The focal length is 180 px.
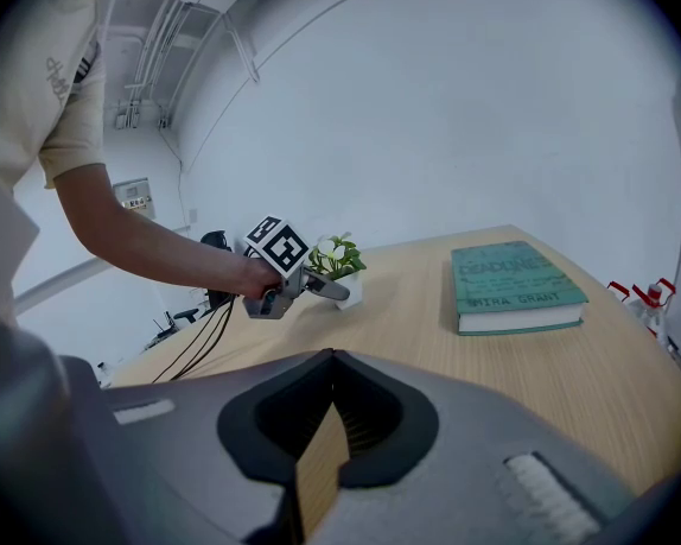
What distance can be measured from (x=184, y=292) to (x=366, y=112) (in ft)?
8.033

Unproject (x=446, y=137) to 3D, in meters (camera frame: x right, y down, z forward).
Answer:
(0.402, -0.500, 0.519)

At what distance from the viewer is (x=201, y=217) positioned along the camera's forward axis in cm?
165.9

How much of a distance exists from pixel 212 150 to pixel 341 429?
1939mm

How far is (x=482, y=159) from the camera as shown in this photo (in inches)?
19.37

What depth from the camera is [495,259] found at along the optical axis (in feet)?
0.856

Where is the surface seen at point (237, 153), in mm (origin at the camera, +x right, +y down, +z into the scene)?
(-745, -864, 1047)

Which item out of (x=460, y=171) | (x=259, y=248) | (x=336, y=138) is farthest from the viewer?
(x=336, y=138)

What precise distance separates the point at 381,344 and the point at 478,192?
0.686 m

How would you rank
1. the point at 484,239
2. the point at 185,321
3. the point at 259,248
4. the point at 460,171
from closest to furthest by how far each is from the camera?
the point at 259,248, the point at 484,239, the point at 460,171, the point at 185,321

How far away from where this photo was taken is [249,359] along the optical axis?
0.267m

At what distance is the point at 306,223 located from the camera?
3.268 feet

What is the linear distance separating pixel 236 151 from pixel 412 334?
5.014ft

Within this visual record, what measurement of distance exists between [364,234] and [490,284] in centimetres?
68.0

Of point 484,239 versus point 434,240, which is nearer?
point 484,239

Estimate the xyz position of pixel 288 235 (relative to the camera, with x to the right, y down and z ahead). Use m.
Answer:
(-0.075, -0.053, 0.251)

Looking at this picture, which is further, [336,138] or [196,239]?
[196,239]

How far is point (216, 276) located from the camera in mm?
221

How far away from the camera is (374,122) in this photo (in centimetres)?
61.8

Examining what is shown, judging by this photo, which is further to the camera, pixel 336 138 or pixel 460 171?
pixel 336 138

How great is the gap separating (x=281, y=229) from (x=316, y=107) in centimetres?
87.8

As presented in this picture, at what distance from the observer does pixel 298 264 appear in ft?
0.868

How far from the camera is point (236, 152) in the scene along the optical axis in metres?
1.046
